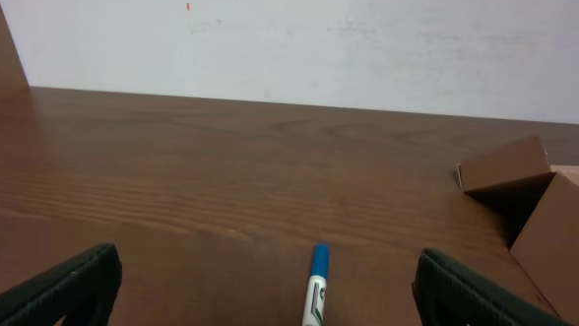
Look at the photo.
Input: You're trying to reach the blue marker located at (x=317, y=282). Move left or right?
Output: In the photo, the blue marker located at (x=317, y=282) is found to the right of the gripper.
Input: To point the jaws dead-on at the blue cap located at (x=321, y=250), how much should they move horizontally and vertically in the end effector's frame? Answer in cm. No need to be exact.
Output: To center the blue cap located at (x=321, y=250) on the tool axis, the gripper moves 5 cm right and 15 cm down.
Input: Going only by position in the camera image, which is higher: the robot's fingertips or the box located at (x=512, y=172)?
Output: In the camera image, the box located at (x=512, y=172) appears higher than the robot's fingertips.
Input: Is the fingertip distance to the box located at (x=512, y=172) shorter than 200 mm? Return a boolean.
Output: False
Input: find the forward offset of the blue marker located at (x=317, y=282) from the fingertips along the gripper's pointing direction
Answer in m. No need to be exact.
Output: The forward offset of the blue marker located at (x=317, y=282) from the gripper's fingertips along the gripper's pointing direction is 0.12 m.
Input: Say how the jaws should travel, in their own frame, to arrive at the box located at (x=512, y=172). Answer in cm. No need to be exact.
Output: Using the gripper's own axes, the move from the fingertips to the box located at (x=512, y=172) is 25 cm right, 9 cm down and 21 cm forward.
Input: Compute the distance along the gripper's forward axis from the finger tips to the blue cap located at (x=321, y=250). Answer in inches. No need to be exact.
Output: The forward distance from the fingertips along the tool axis to the blue cap located at (x=321, y=250) is 6 in.
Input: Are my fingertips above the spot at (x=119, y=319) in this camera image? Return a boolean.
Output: True.
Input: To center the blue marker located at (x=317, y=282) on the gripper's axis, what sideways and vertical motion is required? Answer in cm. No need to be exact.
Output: The in-plane displacement from the gripper axis to the blue marker located at (x=317, y=282) amounts to 4 cm right and 15 cm down.
